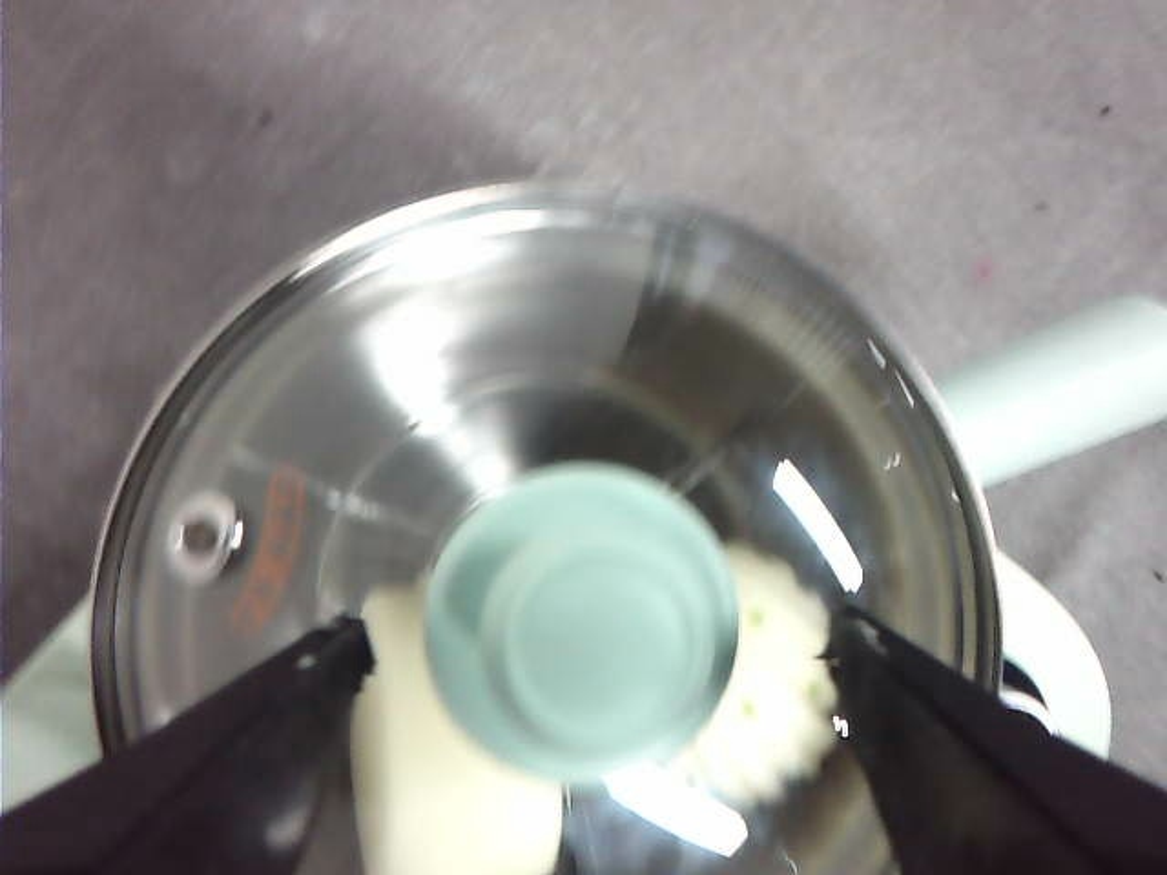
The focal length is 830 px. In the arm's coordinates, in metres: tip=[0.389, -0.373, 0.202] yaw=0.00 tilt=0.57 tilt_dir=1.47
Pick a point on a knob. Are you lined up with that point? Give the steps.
Knob: at (584, 622)
Where the gripper would land: (603, 637)
Gap right in the image ≈ -0.004 m
Gap up in the image ≈ 0.003 m
Image right, in the arm's axes = (cos(yaw), sin(yaw)) = (cos(0.00), sin(0.00)) = (1.000, 0.000)
Image up, in the arm's axes = (-sin(yaw), cos(yaw)) = (0.000, 1.000)
Move = gap right × image right + gap up × image up = -0.004 × (1.000, 0.000) + 0.003 × (0.000, 1.000) = (-0.004, 0.003) m
New position = tip + move = (0.389, -0.373) + (-0.004, 0.003) = (0.385, -0.370) m
Distance to move = √((-0.004)² + 0.003²) = 0.005 m
Lined up (within 0.02 m)? 0.005 < 0.02, so yes
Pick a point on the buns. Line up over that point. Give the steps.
Buns: at (775, 677)
Where the gripper would land: (603, 637)
Gap right in the image ≈ 0.040 m
Gap up in the image ≈ -0.010 m
Image right, in the arm's axes = (cos(yaw), sin(yaw)) = (cos(0.00), sin(0.00)) = (1.000, 0.000)
Image up, in the arm's axes = (-sin(yaw), cos(yaw)) = (0.000, 1.000)
Move = gap right × image right + gap up × image up = 0.040 × (1.000, 0.000) + (-0.010) × (0.000, 1.000) = (0.040, -0.010) m
New position = tip + move = (0.389, -0.373) + (0.040, -0.010) = (0.429, -0.383) m
Distance to move = √(0.040² + (-0.010)²) = 0.041 m
Lined up before moving (within 0.02 m)? 0.041 ≥ 0.02, so no
